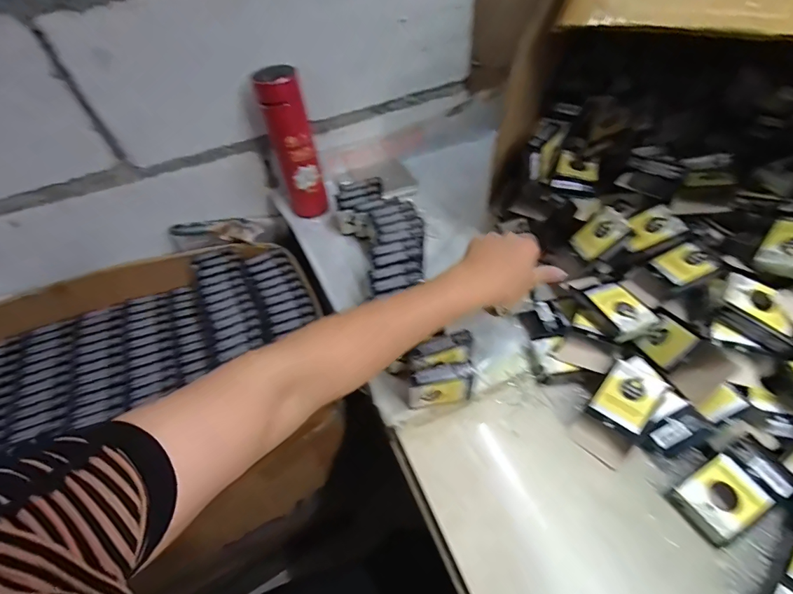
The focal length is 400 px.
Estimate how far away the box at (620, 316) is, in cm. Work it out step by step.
Edges: (604, 285), (640, 335)
True span ≈ 7.2 cm
Span in the image = √((640 - 604)² + (335 - 285)²) = 62 px
Depth = focal length · true span / span in the image = 400 · 7.2 / 62 = 46.5 cm
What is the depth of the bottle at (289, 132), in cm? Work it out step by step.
Edges: (270, 65), (310, 218)
True span ≈ 24.8 cm
Span in the image = √((310 - 270)² + (218 - 65)²) = 158 px
Depth = focal length · true span / span in the image = 400 · 24.8 / 158 = 62.8 cm
